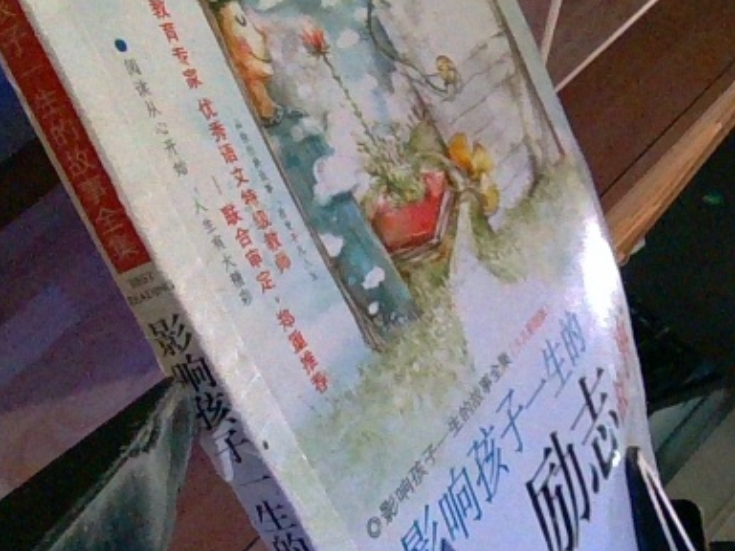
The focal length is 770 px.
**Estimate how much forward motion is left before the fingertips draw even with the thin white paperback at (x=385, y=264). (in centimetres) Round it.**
5

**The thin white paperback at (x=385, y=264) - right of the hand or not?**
No.

